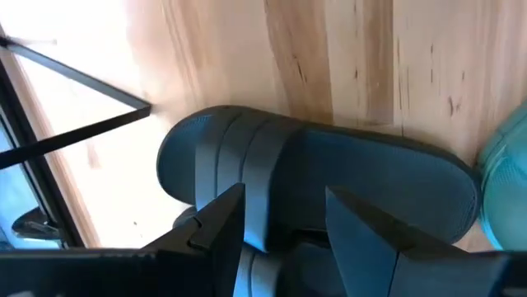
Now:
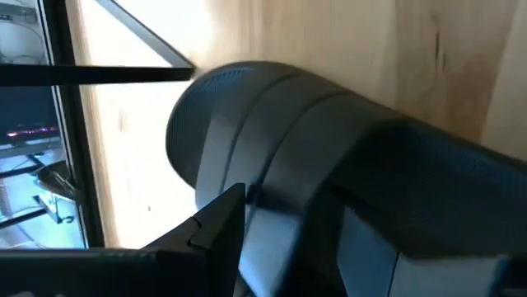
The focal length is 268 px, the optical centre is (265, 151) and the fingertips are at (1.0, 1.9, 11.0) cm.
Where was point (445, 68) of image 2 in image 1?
[307, 81]
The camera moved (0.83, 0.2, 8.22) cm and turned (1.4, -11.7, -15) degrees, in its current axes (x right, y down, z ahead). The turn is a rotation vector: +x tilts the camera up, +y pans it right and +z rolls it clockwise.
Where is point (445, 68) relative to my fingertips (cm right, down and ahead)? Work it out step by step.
In image 1: (307, 81)
Lens distortion: small
Without the rotation = (307, 81) rotated by (-1.4, 11.7, 15) degrees = (382, 105)
Shift in x = 382 - 445 = -63 px
Pixels from centre = 382 - 265 = 117 px
Depth = (focal length × move right - pixels from centre × move ahead) / shift = (268 × 0.83 - 117 × 8.22) / (-63) = (222.44 - 961.74) / (-63) = -739.3 / (-63) = 11.7 cm
Right of the camera ≈ 8.0 cm
Down from the camera ≈ -3.7 cm
Offset = (right, down, depth) - fingertips = (8.0, -3.7, 11.7) - (1.0, 1.9, 11.0) = (7.0, -5.6, 0.7) cm
Between the fingers? no
